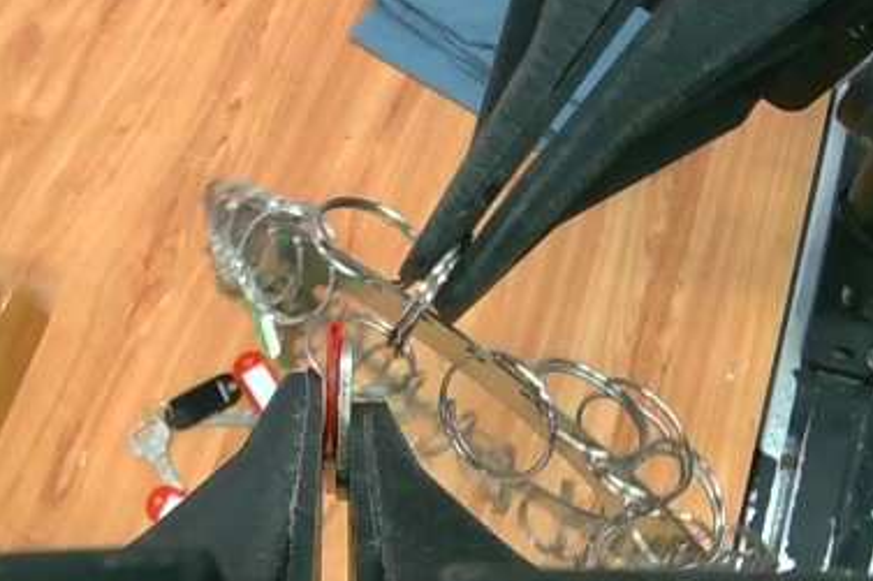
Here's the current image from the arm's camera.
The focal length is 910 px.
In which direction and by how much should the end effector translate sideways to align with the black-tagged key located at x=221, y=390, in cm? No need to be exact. left 7cm
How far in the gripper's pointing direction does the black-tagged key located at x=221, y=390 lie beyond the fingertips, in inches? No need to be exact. 8in
